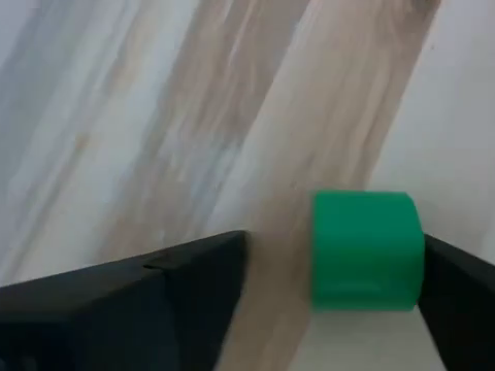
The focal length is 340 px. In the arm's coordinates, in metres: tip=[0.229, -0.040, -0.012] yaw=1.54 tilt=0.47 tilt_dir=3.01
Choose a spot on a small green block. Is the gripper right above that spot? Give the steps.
Small green block: pixel (365, 248)
Spot straight below the gripper: (324, 246)
Offset right in the picture: about 0.009 m
Offset up in the picture: about 0.000 m
Picture right, in the arm's axes = (cos(yaw), sin(yaw)) = (cos(1.54), sin(1.54)) = (0.031, 1.000)
Picture up, in the arm's axes = (-sin(yaw), cos(yaw)) = (-1.000, 0.031)
Move = offset right * picture right + offset up * picture up = 0.009 * (0.031, 1.000) + 0.000 * (-1.000, 0.031) = (0.000, 0.009) m
Target = tip + move = (0.229, -0.040) + (0.000, 0.009) = (0.229, -0.031) m
Length of the move = sqrt(0.000^2 + 0.009^2) = 0.009 m
Lined up (within 0.02 m)? 0.009 < 0.02, so yes
